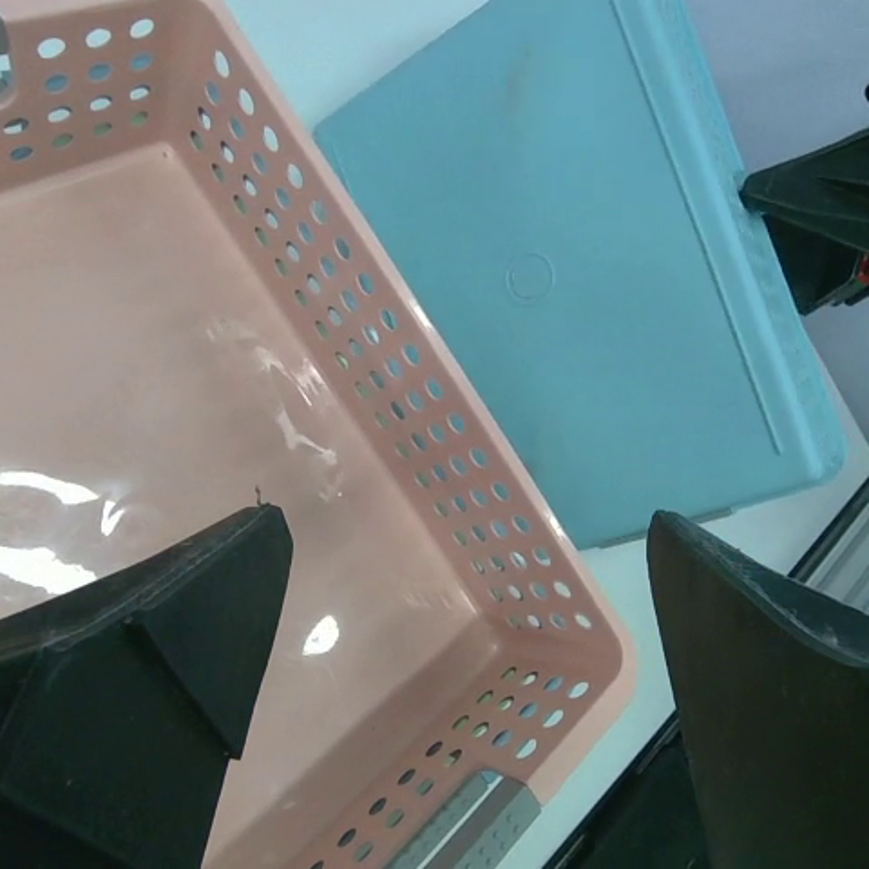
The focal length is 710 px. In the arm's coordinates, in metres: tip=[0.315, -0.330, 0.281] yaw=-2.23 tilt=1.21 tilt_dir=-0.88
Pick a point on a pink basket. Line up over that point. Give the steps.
Pink basket: pixel (116, 326)
Going straight down, the gripper lands at: (282, 574)
Gap right in the picture ≈ -0.074 m
Gap up in the picture ≈ 0.092 m
Picture right, in the arm's axes = (cos(yaw), sin(yaw)) = (cos(-2.23), sin(-2.23)) = (-0.612, -0.790)
Picture up, in the arm's axes = (-sin(yaw), cos(yaw)) = (0.790, -0.612)
Move = gap right * picture right + gap up * picture up = -0.074 * (-0.612, -0.790) + 0.092 * (0.790, -0.612) = (0.118, 0.002) m
Goal = tip + move = (0.315, -0.330) + (0.118, 0.002) = (0.433, -0.328) m
Length of the move = sqrt(0.118^2 + 0.002^2) = 0.118 m
Lined up before the move (within 0.02 m)? 0.118 >= 0.02, so no
